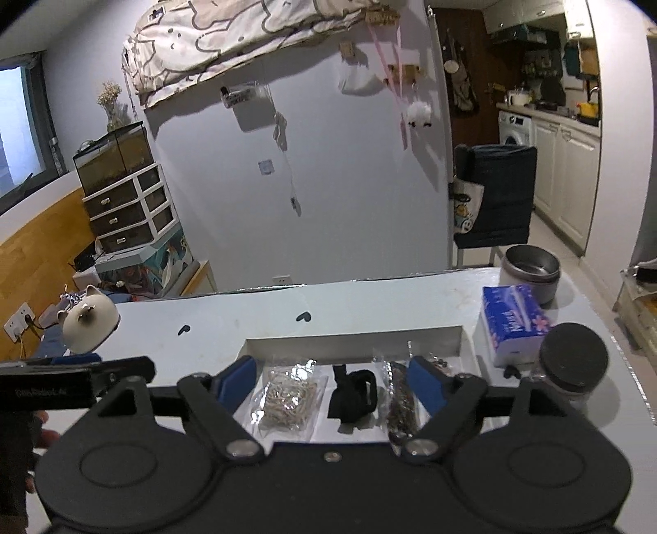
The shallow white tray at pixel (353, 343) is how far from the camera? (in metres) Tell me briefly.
0.421 m from the camera.
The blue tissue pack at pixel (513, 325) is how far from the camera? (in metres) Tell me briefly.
0.352 m from the camera.
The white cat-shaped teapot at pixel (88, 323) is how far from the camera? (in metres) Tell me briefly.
0.543 m from the camera.
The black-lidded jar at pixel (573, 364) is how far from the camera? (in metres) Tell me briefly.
0.259 m from the camera.
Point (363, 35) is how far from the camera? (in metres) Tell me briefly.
0.748 m from the camera.
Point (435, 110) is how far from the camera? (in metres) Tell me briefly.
0.884 m from the camera.
